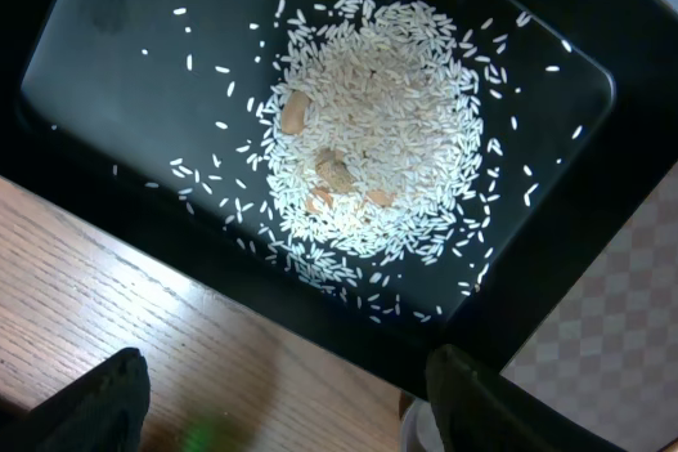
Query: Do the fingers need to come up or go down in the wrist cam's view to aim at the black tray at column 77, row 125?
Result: Up
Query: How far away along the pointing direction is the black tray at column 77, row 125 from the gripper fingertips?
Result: ~12.7 cm
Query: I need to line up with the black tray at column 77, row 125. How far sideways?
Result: Left: 9.8 cm
